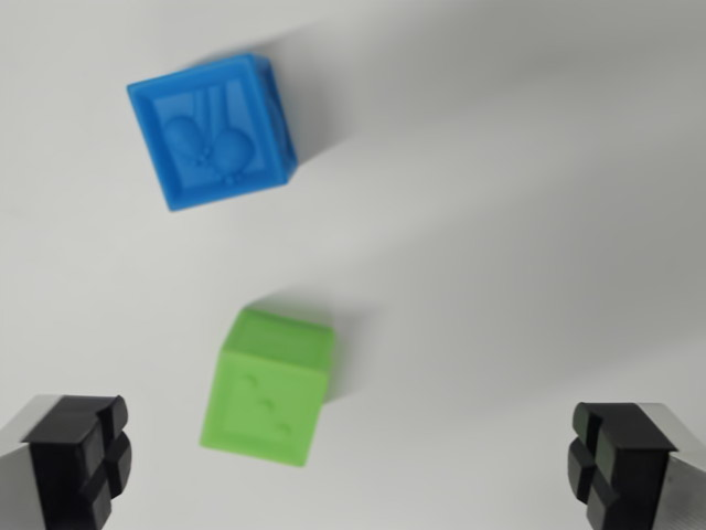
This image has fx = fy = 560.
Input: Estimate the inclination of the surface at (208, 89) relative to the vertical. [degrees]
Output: 84
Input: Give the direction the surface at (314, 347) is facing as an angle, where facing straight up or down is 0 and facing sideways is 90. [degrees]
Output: 89
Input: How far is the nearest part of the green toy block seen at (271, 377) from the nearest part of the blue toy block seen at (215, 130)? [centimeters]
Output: 6.6
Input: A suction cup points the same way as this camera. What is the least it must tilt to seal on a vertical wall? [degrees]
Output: 73
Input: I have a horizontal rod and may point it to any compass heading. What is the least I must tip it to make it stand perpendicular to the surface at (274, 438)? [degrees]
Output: 87
